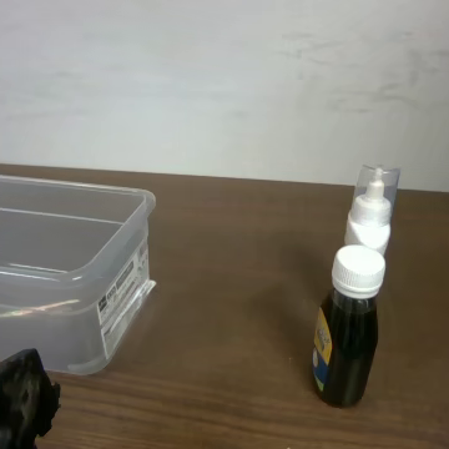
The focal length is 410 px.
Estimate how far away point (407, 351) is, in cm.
33.0
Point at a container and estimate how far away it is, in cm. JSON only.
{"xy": [10, 297], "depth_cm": 26.1}
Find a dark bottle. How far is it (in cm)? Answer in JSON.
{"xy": [346, 334], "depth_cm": 25.1}
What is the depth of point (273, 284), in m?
0.404
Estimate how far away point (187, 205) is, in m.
0.554
